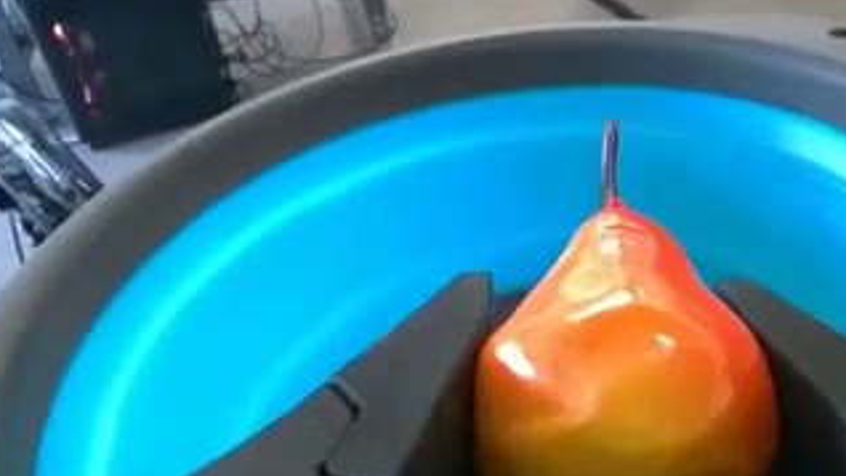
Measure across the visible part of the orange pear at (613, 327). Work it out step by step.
True span: about 2.6 cm
Opposite edges: (496, 327), (748, 327)
Span in the image = 748 - 496 = 252 px
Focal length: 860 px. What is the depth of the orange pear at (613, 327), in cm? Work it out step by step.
Distance from the camera = focal length * true span / span in the image = 860 * 2.6 / 252 = 8.9 cm
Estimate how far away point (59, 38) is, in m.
2.538
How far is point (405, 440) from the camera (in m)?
0.066
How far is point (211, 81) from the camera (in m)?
2.740
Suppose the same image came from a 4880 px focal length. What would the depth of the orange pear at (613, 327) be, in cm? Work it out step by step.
Distance from the camera = focal length * true span / span in the image = 4880 * 2.6 / 252 = 50.3 cm
